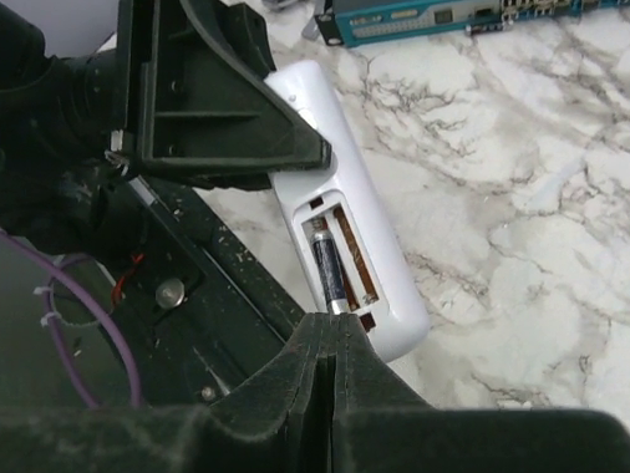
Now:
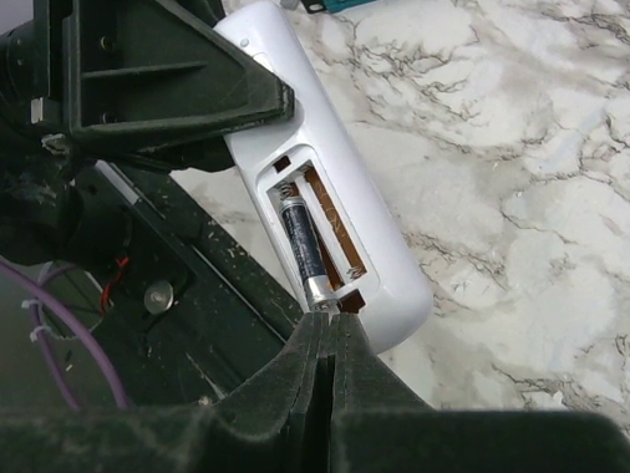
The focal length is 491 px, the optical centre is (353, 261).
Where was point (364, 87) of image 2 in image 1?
[373, 118]
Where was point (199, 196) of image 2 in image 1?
[213, 202]
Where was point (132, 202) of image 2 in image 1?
[148, 203]
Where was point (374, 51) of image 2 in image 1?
[384, 86]
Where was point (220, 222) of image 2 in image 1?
[232, 228]
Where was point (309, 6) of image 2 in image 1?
[328, 40]
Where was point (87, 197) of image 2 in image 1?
[111, 195]
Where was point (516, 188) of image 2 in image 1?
[502, 220]
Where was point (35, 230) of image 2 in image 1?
[68, 224]
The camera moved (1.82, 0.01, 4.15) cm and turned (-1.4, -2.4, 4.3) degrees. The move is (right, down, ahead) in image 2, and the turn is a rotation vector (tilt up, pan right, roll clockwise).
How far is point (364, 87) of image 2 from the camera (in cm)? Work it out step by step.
In image 1: (373, 118)
Lens distortion: small
Corrected for the turn = (373, 118) rotated by (1.4, 2.4, -4.3) degrees = (383, 103)
Parallax in x = 383 - 364 = 19 px
Pixels from centre = 383 - 353 = 30 px
Depth = (focal length * move right - pixels from centre * move ahead) / parallax = (491 * 1.82 - 30 * 4.15) / 19 = (893.62 - 124.5) / 19 = 769.12 / 19 = 40.5 cm
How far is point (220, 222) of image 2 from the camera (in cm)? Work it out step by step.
In image 1: (232, 228)
Lens distortion: small
Corrected for the turn = (232, 228) rotated by (1.4, 2.4, -4.3) degrees = (251, 225)
Parallax in x = 251 - 220 = 31 px
Pixels from centre = 251 - 353 = -102 px
Depth = (focal length * move right - pixels from centre * move ahead) / parallax = (491 * 1.82 - (-102) * 4.15) / 31 = (893.62 - (-423.3)) / 31 = 1316.92 / 31 = 42.5 cm
